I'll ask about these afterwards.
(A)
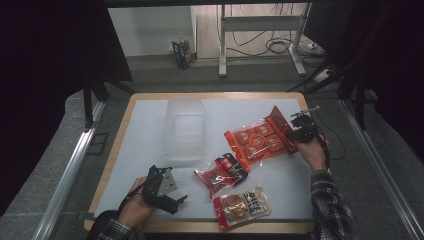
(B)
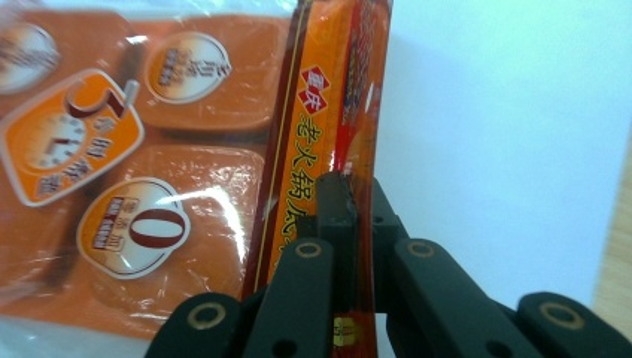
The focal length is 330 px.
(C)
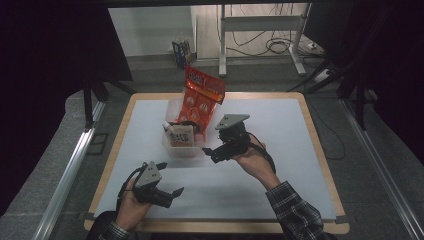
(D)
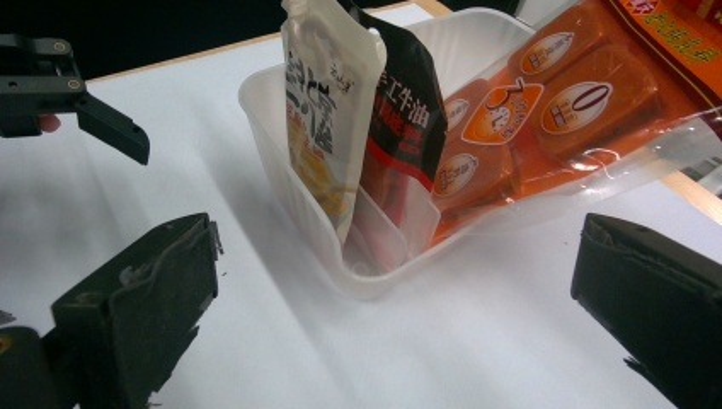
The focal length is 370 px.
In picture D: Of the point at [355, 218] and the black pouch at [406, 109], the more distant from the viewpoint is the point at [355, 218].
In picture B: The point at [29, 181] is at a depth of 13 centimeters.
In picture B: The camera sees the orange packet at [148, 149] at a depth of 13 centimeters.
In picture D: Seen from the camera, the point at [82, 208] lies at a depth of 27 centimeters.
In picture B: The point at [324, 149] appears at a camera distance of 13 centimeters.
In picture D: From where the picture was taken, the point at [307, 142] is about 20 centimeters away.
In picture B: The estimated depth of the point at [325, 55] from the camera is 14 centimeters.
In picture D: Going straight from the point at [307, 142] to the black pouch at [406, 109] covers 6 centimeters.
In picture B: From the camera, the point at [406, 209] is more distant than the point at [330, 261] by 8 centimeters.
